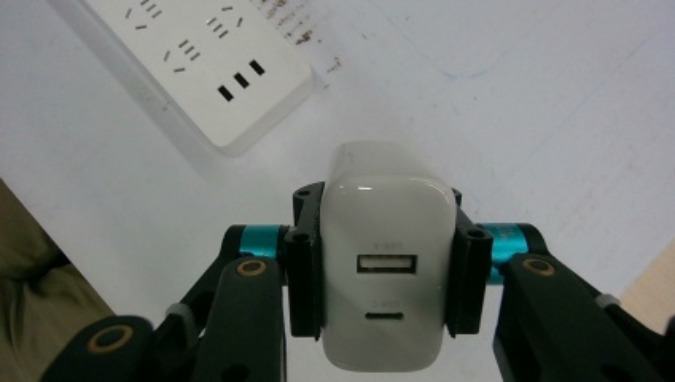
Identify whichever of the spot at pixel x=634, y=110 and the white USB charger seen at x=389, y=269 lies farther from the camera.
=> Between the white USB charger seen at x=389, y=269 and the spot at pixel x=634, y=110, the one that lies farther from the camera is the spot at pixel x=634, y=110.
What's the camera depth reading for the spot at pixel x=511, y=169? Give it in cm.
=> The estimated depth of the spot at pixel x=511, y=169 from the camera is 26.8 cm.
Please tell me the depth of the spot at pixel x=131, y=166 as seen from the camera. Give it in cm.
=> Seen from the camera, the spot at pixel x=131, y=166 lies at a depth of 25.6 cm.
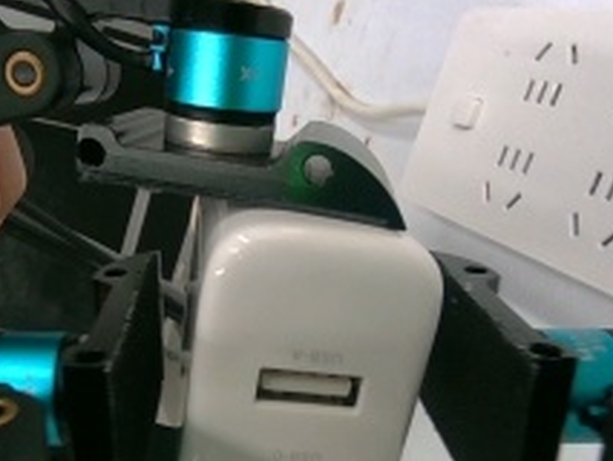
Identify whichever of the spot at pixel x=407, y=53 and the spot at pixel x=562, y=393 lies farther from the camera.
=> Between the spot at pixel x=562, y=393 and the spot at pixel x=407, y=53, the one that lies farther from the camera is the spot at pixel x=407, y=53.
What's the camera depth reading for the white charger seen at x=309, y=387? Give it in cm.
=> The estimated depth of the white charger seen at x=309, y=387 from the camera is 6.5 cm.
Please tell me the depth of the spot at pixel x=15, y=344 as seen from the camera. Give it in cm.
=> Seen from the camera, the spot at pixel x=15, y=344 lies at a depth of 8.1 cm.
